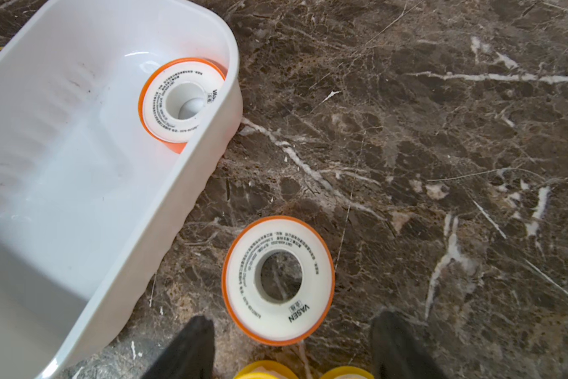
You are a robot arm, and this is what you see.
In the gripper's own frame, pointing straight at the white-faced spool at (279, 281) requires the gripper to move down.
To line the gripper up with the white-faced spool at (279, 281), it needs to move 1.0 cm left.
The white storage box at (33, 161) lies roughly 25.9 cm from the fingertips.
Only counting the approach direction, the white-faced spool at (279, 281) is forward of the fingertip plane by 8.4 cm.
